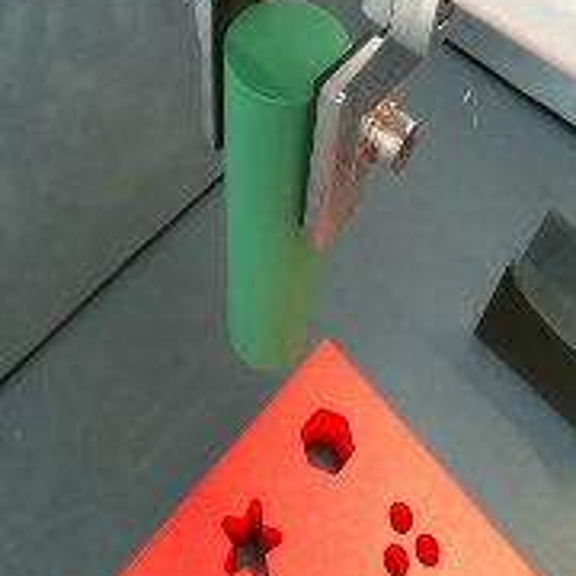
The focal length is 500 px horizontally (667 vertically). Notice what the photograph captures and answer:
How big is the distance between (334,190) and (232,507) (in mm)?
224

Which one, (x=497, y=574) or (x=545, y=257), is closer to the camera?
(x=497, y=574)

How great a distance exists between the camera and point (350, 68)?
11.8 centimetres

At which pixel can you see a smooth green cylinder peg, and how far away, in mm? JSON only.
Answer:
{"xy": [264, 254], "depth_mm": 159}

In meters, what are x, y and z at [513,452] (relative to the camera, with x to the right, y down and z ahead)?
(0.169, 0.093, 0.393)

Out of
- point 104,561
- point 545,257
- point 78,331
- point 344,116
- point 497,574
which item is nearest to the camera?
point 344,116

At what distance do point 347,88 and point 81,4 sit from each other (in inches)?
14.68

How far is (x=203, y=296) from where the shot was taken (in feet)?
1.43

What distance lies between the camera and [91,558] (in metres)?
0.34

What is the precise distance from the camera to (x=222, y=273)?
44.7 cm

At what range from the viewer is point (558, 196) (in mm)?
503

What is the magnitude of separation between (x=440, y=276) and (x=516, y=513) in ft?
0.51

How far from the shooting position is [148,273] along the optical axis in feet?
1.46

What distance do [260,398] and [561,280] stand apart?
0.888 feet

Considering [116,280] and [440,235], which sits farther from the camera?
[440,235]

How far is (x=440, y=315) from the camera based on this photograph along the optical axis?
44.0 centimetres

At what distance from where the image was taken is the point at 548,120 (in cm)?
54.9

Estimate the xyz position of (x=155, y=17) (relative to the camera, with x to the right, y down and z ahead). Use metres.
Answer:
(-0.119, -0.183, 0.436)
